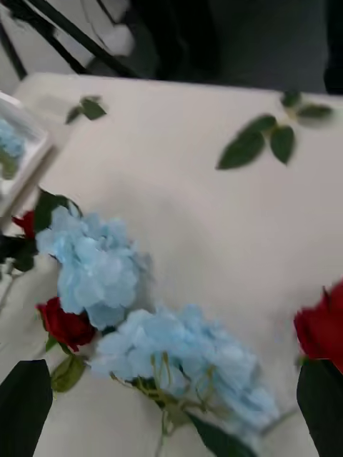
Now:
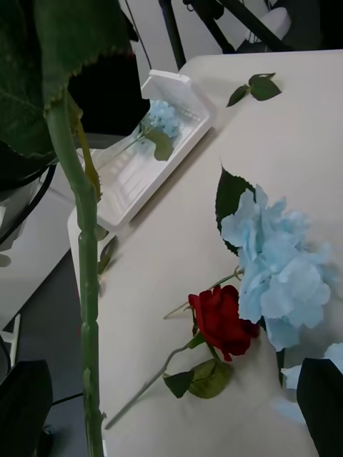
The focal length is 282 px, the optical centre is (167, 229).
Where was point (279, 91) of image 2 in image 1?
[105, 113]
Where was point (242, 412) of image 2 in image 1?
[95, 390]
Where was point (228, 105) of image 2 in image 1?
[66, 123]
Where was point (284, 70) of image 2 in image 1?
[108, 94]
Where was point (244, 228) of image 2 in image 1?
[58, 238]
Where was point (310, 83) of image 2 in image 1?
[126, 106]
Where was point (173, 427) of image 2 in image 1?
[42, 429]
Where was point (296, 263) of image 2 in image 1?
[100, 259]
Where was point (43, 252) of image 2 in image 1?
out of view
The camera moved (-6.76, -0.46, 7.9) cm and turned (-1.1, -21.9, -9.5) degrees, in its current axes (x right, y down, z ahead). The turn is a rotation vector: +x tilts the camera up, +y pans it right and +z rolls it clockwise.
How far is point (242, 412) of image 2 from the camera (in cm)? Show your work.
Same point in image 1: (95, 390)
Lens distortion: small
With the camera's turn undone = (95, 390) rotated by (1.1, 21.9, 9.5) degrees = (180, 372)
Shift in x = 180 - 242 = -62 px
Pixels from centre = 180 - 167 = 13 px
Depth = (focal length * move right - pixels from centre * move ahead) / shift = (282 * (-6.76) - 13 * 7.9) / (-62) = (-1906.32 - 102.7) / (-62) = -2009.02 / (-62) = 32.4 cm
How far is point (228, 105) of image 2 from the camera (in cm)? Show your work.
Same point in image 1: (66, 123)
Lens distortion: small
With the camera's turn undone = (66, 123) rotated by (1.1, 21.9, 9.5) degrees = (195, 116)
Shift in x = 195 - 228 = -33 px
Pixels from centre = 195 - 167 = 28 px
Depth = (focal length * move right - pixels from centre * move ahead) / shift = (282 * (-6.76) - 28 * 7.9) / (-33) = (-1906.32 - 221.2) / (-33) = -2127.52 / (-33) = 64.5 cm
